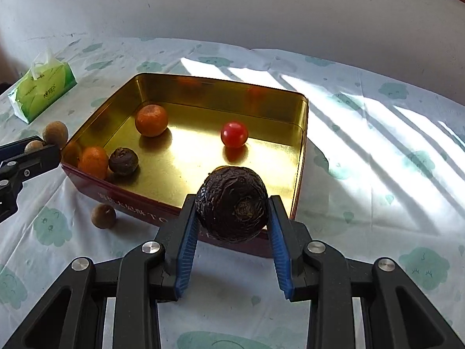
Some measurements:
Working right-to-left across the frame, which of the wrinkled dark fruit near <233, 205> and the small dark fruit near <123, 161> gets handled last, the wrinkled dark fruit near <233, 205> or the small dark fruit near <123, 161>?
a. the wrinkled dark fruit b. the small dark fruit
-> b.
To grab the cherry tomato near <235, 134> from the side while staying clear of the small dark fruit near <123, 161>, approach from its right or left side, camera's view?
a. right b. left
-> a.
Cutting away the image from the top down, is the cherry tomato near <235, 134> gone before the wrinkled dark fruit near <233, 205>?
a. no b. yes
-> b.
